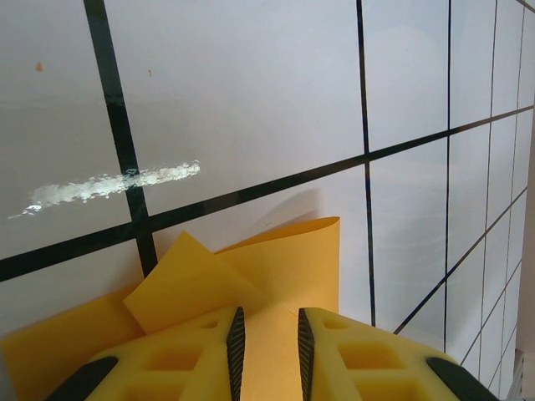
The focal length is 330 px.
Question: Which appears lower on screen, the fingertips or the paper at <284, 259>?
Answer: The fingertips

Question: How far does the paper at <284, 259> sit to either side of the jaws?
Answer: Right 0.5 cm

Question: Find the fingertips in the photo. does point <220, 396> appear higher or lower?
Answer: Lower

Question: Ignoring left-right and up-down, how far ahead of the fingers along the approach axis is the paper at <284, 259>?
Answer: 2.0 cm

